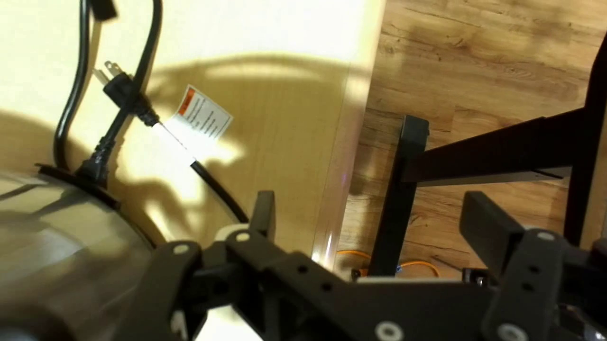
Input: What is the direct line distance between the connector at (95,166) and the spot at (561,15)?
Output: The distance is about 150.3 cm.
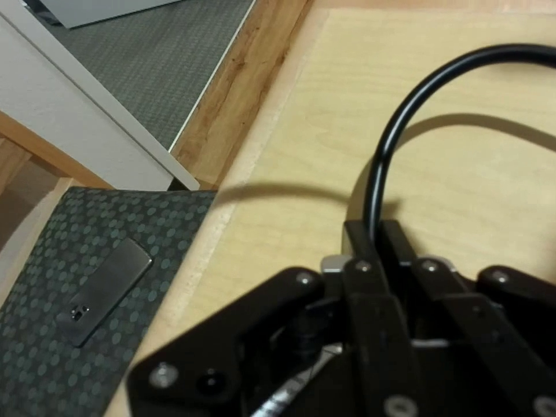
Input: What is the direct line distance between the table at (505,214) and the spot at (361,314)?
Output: The distance is about 12.0 cm.
